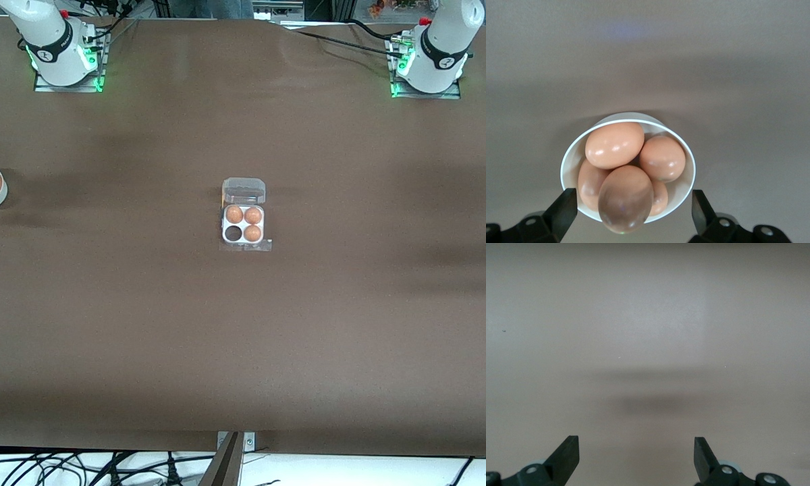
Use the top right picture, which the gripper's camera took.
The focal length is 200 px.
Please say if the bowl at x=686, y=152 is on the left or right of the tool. right
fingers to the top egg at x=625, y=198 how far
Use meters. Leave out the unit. 0.024
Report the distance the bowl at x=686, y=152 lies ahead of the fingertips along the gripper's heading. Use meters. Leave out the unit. 0.013
